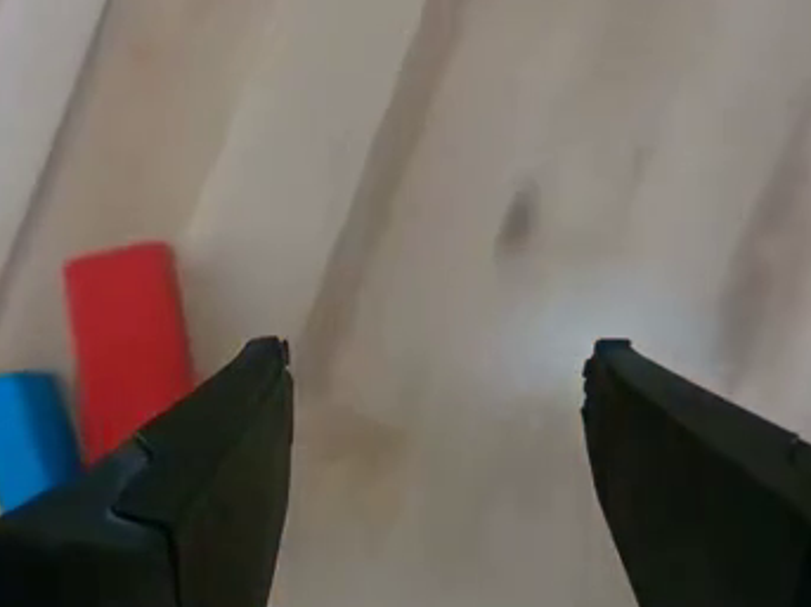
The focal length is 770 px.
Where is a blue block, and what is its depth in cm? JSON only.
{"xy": [24, 431], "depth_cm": 19.9}
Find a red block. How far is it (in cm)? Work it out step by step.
Position in the image: (135, 381)
Edges: (79, 357), (184, 343)
Apparent size = √((184 - 79)² + (357 - 343)²) = 106 px
True size ≈ 2.9 cm
Distance = focal length × true size / apparent size = 770 × 2.9 / 106 = 21.1 cm
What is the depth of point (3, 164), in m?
0.238
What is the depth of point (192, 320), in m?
0.225
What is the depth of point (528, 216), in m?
0.224
